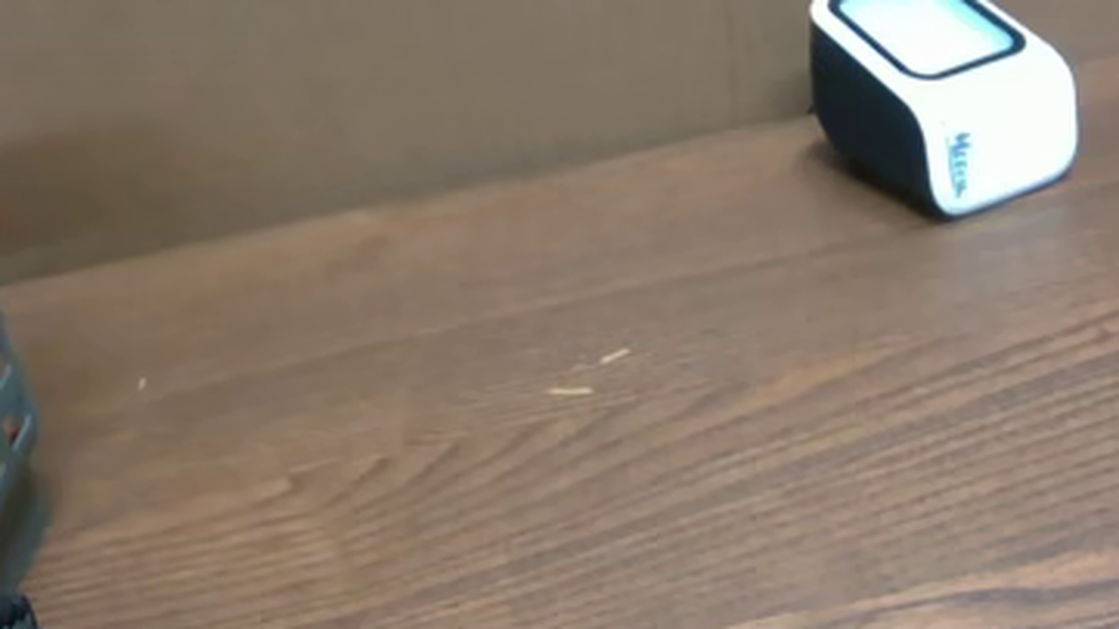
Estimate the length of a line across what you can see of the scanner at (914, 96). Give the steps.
Real size ≈ 11.8 cm
Edges: (823, 127), (1056, 49)
Size in the image = √((1056 − 823)² + (127 − 49)²) = 246 px
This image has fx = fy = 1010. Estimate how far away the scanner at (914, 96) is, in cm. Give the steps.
Distance from the camera = focal length × real size / size in the image = 1010 × 11.8 / 246 = 48.4 cm
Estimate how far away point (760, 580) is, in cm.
31.9
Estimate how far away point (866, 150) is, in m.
0.53
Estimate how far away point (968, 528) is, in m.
0.32
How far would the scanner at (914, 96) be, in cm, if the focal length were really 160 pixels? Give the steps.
Distance from the camera = focal length × real size / size in the image = 160 × 11.8 / 246 = 7.7 cm
